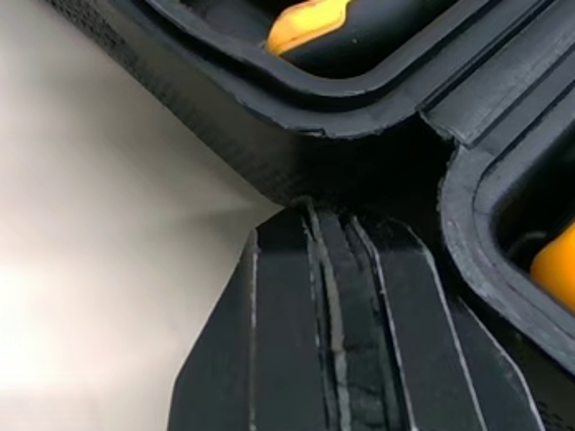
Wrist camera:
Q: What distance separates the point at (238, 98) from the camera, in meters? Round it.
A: 0.09
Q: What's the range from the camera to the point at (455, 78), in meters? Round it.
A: 0.10
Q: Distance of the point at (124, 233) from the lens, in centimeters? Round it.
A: 12
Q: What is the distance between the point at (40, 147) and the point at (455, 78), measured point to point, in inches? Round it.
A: 3
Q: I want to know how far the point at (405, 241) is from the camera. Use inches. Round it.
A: 3
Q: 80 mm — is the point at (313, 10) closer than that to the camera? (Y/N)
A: N.
